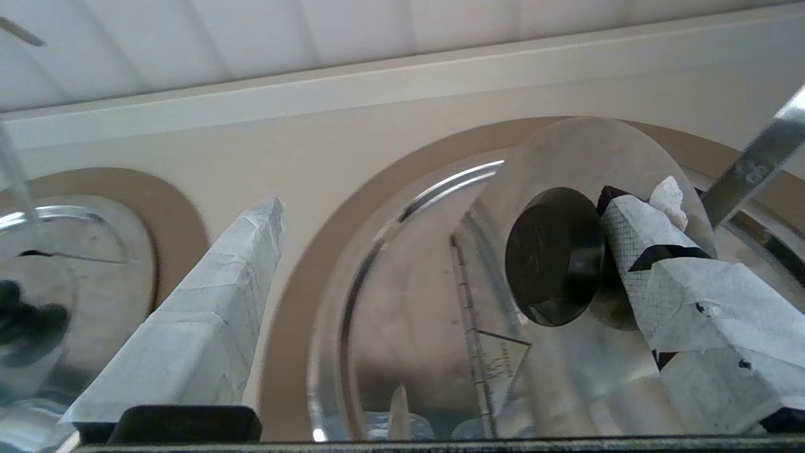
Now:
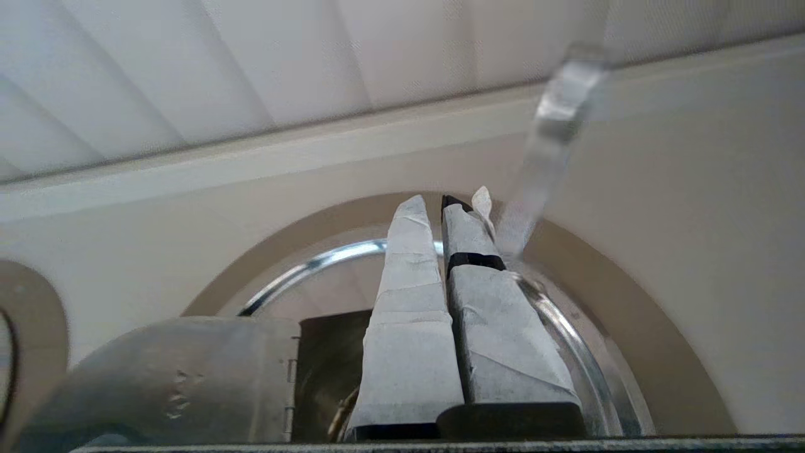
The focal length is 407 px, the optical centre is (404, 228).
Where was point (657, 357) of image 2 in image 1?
out of view
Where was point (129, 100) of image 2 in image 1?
[279, 9]
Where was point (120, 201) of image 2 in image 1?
[246, 117]
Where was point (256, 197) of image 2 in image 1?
[394, 117]
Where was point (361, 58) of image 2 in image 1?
out of view
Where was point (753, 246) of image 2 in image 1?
out of view
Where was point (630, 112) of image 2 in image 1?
out of view
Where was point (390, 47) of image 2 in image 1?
out of view
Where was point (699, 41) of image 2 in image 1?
out of view
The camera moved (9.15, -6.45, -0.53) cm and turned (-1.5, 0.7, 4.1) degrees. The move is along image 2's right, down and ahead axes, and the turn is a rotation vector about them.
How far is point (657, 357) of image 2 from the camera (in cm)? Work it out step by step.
In image 1: out of view, so can't triangulate
Estimated depth ≈ 19.3 cm
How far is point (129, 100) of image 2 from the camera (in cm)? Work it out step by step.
In image 1: (279, 9)
Lens distortion: small
Without the rotation = (279, 9) rotated by (1.5, -0.7, -4.1) degrees = (256, 4)
Shift in x = 256 − 129 = 127 px
Pixels from centre = 256 − 404 = -148 px
Depth = (focal length × move right − pixels from centre × move ahead) / shift = (407 × 9.15 − (-148) × (-0.53)) / 127 = (3724.05 − 78.44) / 127 = 3645.61 / 127 = 28.7 cm
